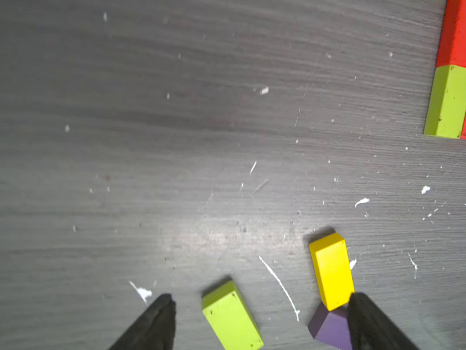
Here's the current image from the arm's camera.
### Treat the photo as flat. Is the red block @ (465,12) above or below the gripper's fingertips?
above

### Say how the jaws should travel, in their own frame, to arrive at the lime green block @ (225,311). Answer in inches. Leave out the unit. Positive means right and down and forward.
(-1.0, +3.7, +2.6)

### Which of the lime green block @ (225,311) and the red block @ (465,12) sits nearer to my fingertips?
lime green block

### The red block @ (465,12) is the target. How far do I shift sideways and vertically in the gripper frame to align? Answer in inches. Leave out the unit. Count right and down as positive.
(+7.0, -4.3)

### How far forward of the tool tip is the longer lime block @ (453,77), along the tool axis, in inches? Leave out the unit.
6.5

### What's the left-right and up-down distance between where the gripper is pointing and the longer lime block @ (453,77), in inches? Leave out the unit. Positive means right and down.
(+6.9, -2.4)

